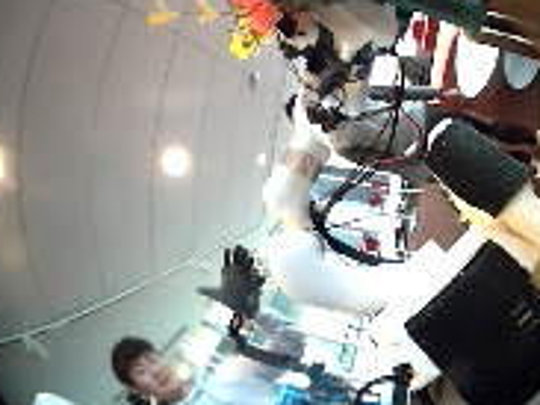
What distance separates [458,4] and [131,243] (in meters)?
2.363

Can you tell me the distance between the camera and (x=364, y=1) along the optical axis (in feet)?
0.544

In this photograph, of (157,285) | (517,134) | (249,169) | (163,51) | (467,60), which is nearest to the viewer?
(517,134)

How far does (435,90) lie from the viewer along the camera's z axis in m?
0.897

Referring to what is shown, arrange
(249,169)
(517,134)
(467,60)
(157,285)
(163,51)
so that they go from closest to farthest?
(517,134), (467,60), (163,51), (157,285), (249,169)

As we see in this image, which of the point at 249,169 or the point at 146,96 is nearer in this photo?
the point at 146,96

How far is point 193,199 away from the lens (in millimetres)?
2464

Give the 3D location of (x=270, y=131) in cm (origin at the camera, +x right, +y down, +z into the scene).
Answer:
(-2.7, -110.0, 342.0)

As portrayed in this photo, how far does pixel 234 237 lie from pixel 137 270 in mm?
1506

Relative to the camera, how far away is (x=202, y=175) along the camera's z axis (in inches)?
97.95

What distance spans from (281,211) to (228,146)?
2445mm

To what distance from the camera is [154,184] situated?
1998 millimetres

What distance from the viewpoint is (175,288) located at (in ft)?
8.130

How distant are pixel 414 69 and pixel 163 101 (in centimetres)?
435.1

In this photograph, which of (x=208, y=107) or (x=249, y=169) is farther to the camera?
(x=249, y=169)

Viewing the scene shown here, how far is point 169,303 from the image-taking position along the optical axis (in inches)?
95.56

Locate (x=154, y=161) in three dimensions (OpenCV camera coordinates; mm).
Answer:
(-1039, -320, 1926)

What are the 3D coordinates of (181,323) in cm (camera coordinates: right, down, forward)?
(-112.5, 149.9, 263.0)

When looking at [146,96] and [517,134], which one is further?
[146,96]

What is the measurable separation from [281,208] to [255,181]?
9.938ft

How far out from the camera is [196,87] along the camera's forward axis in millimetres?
2044

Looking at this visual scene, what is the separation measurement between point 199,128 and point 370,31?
7.586ft

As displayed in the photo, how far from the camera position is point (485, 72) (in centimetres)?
81.1
